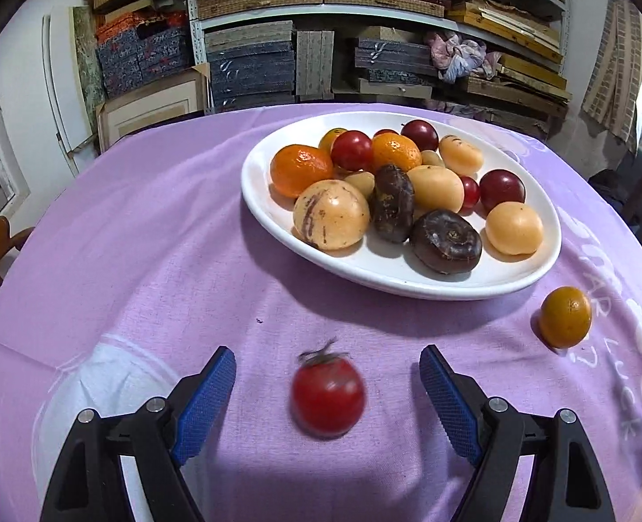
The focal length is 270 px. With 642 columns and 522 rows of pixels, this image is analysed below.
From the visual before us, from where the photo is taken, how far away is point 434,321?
13.5 centimetres

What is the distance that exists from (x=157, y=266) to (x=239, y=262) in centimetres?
5.8

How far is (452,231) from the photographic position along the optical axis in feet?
0.474

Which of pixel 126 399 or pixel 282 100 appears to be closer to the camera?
pixel 126 399

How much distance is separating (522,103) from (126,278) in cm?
160.9

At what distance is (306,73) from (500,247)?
125.1 cm

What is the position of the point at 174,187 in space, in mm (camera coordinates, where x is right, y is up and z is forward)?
(-144, 74, 234)

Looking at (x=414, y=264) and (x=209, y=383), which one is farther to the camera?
(x=414, y=264)

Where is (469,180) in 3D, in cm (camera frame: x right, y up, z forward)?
(11.5, 6.5, 18.3)

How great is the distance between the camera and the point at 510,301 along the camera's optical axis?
0.453 ft

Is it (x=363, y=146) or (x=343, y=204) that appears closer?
(x=343, y=204)

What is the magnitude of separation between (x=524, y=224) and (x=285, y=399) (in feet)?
0.585

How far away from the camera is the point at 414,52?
93.2 centimetres

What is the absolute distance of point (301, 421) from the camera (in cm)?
9.7

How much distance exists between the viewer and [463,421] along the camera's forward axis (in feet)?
0.209

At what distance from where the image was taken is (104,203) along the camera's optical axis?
0.242 metres

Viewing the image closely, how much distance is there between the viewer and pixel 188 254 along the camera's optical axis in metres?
0.166

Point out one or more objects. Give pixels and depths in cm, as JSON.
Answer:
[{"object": "red tomato", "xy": [327, 396], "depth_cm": 9.1}, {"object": "purple tablecloth", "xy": [149, 240], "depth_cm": 19.4}, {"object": "white plate", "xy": [415, 284], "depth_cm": 11.2}]
